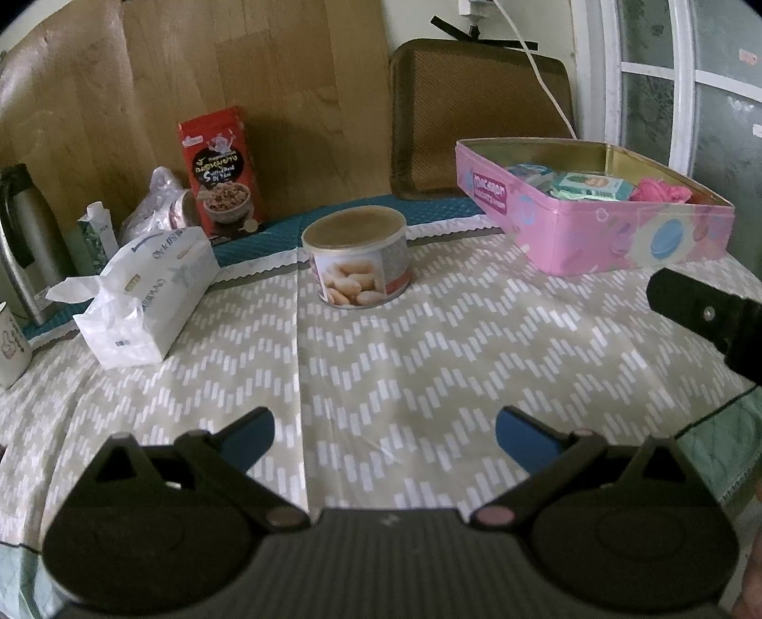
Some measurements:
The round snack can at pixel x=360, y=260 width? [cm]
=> Best guess: 7.2 centimeters.
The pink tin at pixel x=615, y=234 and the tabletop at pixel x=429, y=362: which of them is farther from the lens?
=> The pink tin is deeper.
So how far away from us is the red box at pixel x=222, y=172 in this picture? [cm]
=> Looks like 37.5 centimeters.
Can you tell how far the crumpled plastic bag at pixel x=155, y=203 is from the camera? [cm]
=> The depth is 41.0 centimeters.
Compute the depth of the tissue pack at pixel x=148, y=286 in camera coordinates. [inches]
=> 9.4 inches.
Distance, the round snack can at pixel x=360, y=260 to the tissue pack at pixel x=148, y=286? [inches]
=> Around 6.9 inches.
